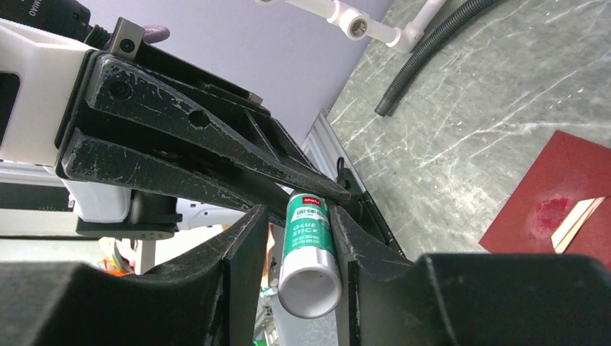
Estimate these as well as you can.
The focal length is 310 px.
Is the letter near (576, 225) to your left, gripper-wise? No.
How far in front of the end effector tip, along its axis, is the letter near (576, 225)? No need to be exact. Estimated 9 centimetres.
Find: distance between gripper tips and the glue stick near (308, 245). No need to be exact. Distance is 3 centimetres.
